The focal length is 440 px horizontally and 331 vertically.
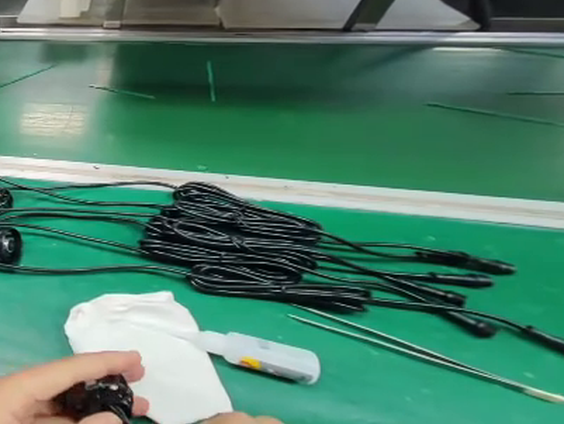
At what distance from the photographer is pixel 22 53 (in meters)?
0.65

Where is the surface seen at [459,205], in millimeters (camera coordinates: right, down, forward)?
(134, -13, 574)

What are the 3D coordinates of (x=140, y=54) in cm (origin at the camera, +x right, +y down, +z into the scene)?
(-16.7, -32.9, 72.8)

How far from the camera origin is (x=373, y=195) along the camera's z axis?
55.7 centimetres

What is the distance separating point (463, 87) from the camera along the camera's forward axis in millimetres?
933

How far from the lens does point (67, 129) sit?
72.1 cm

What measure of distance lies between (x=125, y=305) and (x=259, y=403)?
0.338 feet

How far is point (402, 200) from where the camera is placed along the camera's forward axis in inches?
22.12

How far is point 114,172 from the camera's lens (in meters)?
0.47

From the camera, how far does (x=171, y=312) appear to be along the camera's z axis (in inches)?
14.25

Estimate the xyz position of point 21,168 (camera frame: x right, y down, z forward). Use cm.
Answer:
(-22.4, -4.8, 42.8)

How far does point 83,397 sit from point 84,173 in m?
0.28

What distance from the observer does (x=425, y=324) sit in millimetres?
455

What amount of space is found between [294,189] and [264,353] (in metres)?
0.22

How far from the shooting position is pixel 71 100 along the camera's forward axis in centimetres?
72.6
